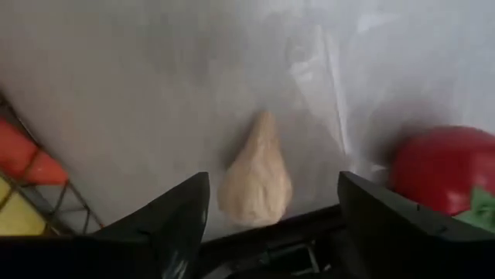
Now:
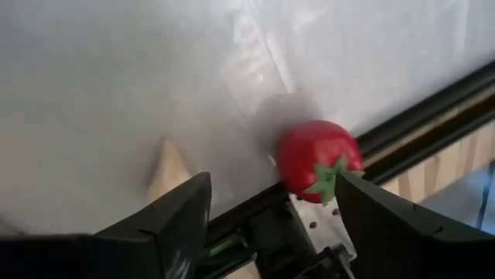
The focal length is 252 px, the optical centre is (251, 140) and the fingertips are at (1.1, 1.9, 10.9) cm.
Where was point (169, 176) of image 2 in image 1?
[261, 158]
